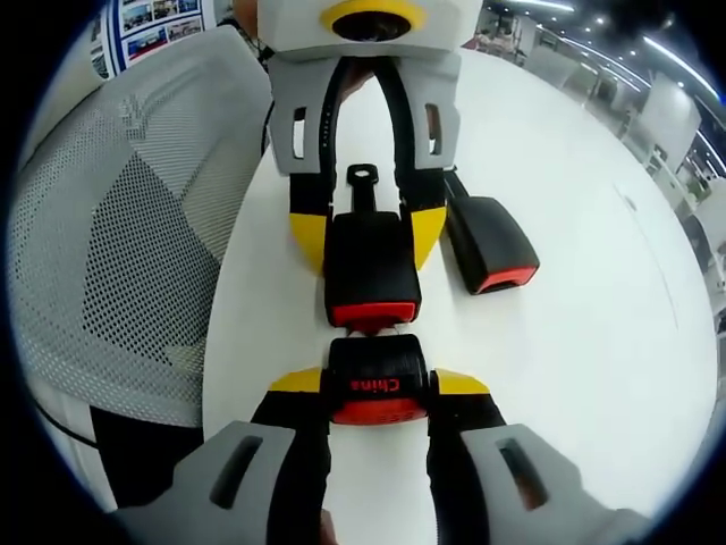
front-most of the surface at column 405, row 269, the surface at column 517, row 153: The surface at column 405, row 269
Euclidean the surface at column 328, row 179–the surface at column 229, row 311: 4.3 in
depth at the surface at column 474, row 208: 6.1 in
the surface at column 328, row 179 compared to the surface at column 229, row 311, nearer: The surface at column 328, row 179
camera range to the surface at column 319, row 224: 4.8 in
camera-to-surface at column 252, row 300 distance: 5.8 in
